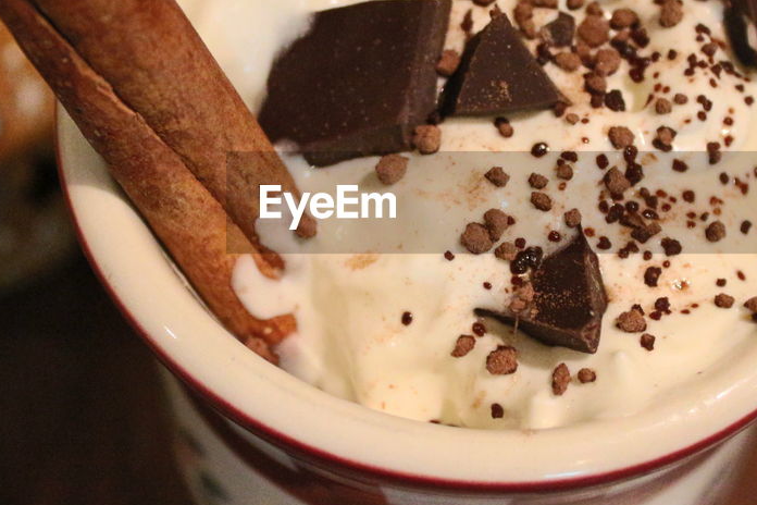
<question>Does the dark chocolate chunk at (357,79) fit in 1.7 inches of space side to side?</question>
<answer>yep</answer>
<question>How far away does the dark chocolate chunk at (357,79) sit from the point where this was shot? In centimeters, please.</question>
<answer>It's 18.3 centimeters away.</answer>
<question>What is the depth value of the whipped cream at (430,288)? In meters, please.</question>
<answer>Somewhere near 0.180 meters.</answer>
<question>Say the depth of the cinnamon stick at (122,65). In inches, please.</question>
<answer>The cinnamon stick at (122,65) sits about 6.4 inches away.</answer>
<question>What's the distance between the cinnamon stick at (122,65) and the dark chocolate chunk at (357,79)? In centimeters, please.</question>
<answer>2.9 centimeters</answer>
